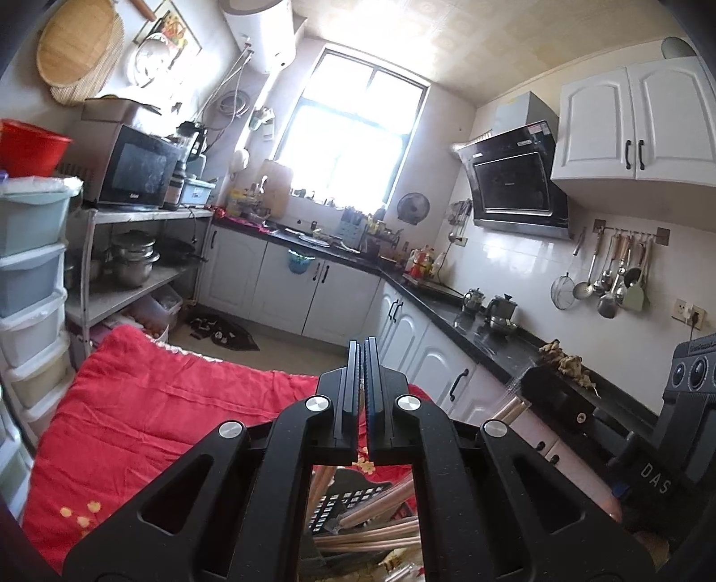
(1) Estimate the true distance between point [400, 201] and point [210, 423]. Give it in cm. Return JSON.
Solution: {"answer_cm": 230.7}
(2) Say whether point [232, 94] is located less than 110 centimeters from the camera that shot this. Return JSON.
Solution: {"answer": false}
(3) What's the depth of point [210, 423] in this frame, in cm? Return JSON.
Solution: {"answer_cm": 36.7}
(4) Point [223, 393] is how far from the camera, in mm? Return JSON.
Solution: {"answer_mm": 452}
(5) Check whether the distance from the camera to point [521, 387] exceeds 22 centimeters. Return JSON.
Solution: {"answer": false}
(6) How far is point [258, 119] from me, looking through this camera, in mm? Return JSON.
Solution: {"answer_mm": 1835}
